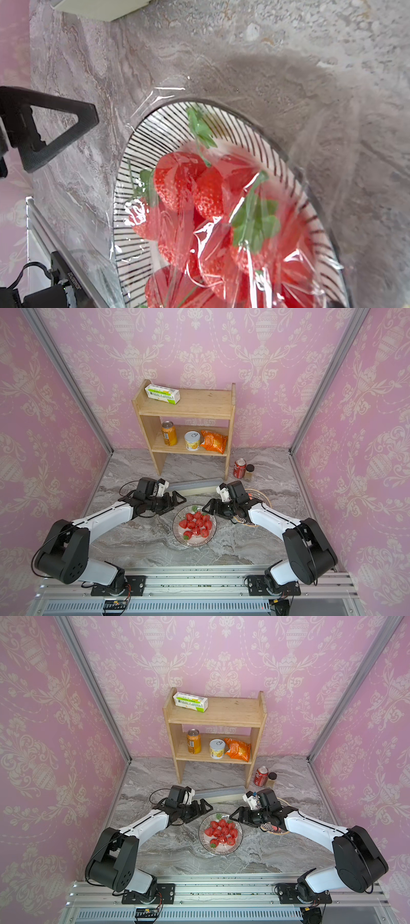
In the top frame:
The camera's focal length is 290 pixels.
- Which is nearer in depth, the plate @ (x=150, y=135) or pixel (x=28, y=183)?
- I'd say the plate @ (x=150, y=135).
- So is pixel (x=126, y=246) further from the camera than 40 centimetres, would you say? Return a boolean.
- false
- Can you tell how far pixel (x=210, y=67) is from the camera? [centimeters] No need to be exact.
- I'd estimate 21 centimetres.
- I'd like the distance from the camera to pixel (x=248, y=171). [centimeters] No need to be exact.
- Approximately 15 centimetres.
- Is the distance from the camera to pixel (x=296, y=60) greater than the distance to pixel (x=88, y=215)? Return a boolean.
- false
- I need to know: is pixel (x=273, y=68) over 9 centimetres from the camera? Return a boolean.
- true
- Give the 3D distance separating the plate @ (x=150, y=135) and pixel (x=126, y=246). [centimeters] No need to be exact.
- They're about 10 centimetres apart.
